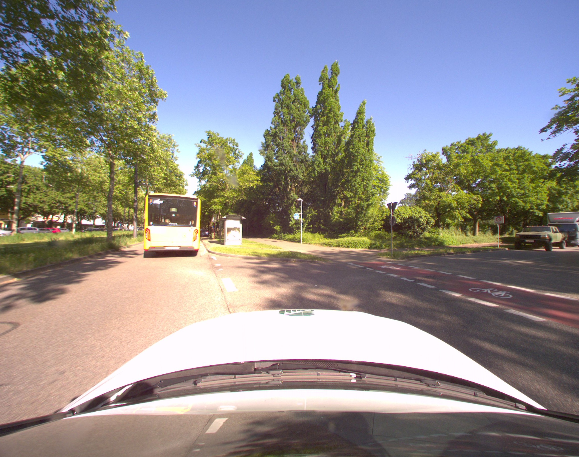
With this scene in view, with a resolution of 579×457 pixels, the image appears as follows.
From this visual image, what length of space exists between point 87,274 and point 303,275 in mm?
7155

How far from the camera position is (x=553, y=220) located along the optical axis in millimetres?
23282

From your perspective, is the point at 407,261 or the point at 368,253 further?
the point at 368,253

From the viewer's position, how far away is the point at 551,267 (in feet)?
31.0

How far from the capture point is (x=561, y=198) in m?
25.5

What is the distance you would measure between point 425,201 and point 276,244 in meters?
15.5

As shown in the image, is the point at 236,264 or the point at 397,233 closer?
the point at 236,264

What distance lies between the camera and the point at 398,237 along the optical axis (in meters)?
20.7

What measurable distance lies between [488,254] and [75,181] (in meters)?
53.9

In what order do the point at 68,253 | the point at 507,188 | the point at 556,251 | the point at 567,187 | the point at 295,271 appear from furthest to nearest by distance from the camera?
the point at 567,187 > the point at 507,188 > the point at 556,251 > the point at 68,253 > the point at 295,271

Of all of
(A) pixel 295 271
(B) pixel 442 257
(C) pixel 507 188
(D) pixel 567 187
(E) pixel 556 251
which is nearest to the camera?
(A) pixel 295 271

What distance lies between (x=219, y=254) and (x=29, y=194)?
53.6 m

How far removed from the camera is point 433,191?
23002mm

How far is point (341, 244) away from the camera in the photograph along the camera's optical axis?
722 inches

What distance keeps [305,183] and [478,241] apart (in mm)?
23216

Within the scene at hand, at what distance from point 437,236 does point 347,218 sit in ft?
30.0

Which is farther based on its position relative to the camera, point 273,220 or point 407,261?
point 273,220

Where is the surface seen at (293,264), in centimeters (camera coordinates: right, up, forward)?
(-1, -163, 945)

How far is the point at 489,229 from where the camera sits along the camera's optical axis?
30.8 metres

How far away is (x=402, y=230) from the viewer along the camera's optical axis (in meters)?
21.1

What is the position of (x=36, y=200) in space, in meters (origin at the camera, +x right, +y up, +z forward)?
(-51.26, 5.27, 43.20)

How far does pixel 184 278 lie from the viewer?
661cm

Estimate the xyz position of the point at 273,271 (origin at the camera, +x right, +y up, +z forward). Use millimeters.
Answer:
(-739, -1582, 7858)
